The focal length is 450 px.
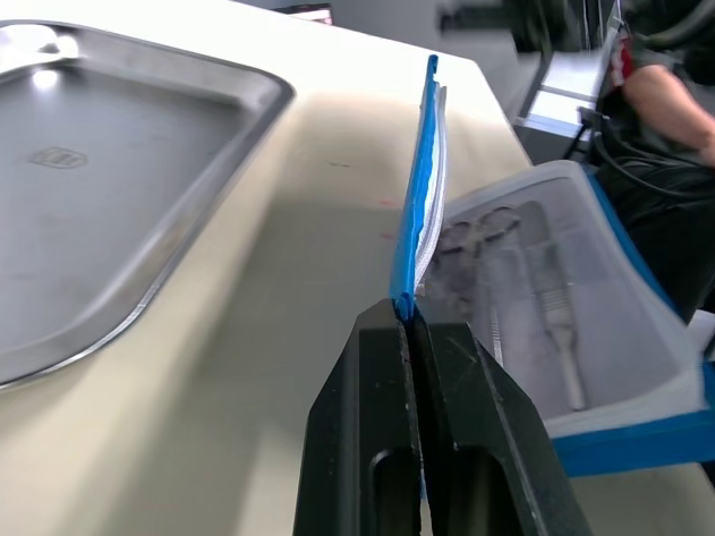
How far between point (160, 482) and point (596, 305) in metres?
0.149

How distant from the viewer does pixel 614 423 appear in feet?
0.371

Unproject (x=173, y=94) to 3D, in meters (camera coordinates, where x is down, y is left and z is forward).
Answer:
(-0.132, 0.140, 0.336)

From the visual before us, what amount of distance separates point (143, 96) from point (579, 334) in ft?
1.080

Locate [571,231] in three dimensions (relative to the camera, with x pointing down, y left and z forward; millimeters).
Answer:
(-16, -92, 189)

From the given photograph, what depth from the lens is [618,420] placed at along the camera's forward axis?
4.44 inches

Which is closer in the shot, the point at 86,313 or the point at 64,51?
the point at 86,313

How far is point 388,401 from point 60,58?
0.395 m

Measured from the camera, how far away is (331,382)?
0.222 ft

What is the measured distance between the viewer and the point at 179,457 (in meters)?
0.127

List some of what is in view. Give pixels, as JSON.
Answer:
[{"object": "person", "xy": [671, 103]}]

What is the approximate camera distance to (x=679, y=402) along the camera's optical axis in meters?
0.110

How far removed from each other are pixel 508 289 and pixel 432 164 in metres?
0.081

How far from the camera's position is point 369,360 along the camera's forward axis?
0.069 metres

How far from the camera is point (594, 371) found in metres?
0.132

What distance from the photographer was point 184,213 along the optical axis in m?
0.213

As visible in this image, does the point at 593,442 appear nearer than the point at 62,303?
Yes

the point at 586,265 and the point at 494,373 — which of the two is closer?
the point at 494,373
